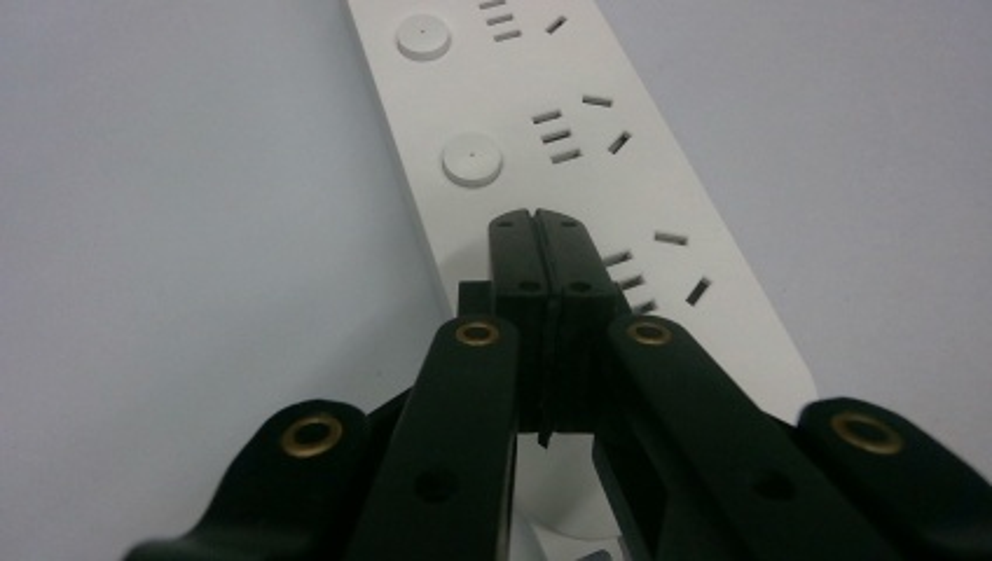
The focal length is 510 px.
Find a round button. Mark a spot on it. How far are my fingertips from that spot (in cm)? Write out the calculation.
Where the fingertips would meet: pixel (518, 258), depth ≈ 10.8 cm
Round button: pixel (422, 36), depth ≈ 14.1 cm
Forward = object depth − fingertip depth = 14.1 − 10.8 = 3.3 cm
Right of the fingertips ≈ -2.5 cm
Down from the fingertips ≈ -6.4 cm
Straight-line distance = √(forward² + right² + down²) = √(3.3² + (-2.5)² + (-6.4)²) = 7.6 cm
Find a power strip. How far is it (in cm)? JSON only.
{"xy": [527, 127], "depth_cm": 13.2}
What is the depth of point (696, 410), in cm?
6.2
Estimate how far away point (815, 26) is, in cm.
18.7
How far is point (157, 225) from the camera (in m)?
0.152
